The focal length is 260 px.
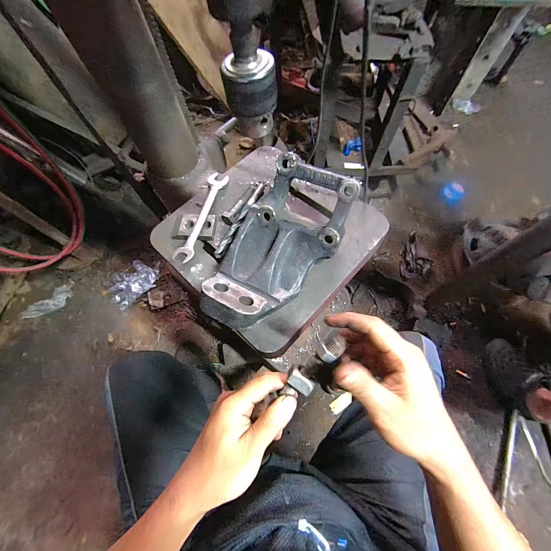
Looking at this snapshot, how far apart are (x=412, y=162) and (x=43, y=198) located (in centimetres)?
186.1

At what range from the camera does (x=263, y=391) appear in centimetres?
25.3

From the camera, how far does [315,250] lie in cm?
37.4

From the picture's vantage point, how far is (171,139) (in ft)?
1.47

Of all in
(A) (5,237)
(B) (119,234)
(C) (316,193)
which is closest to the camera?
(C) (316,193)

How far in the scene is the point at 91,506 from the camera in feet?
2.82

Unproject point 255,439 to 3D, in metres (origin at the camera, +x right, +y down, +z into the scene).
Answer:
(-0.018, 0.146, 0.232)

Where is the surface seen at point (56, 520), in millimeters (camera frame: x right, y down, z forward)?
(-712, 798, 848)

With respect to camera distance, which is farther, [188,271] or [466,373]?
[466,373]

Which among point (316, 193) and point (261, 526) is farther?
point (316, 193)

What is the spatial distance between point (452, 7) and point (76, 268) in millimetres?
2061

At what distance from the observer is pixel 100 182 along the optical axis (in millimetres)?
1288

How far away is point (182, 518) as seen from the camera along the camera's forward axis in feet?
0.74

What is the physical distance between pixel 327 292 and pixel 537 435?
110.1 cm

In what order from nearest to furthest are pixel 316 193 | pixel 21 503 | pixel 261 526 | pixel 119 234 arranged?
pixel 261 526 < pixel 316 193 < pixel 21 503 < pixel 119 234

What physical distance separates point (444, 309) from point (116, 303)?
137.8 cm

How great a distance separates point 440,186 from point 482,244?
1.226 ft

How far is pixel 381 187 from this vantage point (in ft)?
4.02

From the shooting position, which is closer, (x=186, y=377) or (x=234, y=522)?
(x=234, y=522)

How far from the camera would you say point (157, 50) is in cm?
37.5

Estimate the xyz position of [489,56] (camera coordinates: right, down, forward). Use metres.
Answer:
(1.127, -1.153, 1.374)

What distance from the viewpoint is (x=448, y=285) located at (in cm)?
106.9

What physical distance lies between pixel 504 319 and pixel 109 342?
1570mm
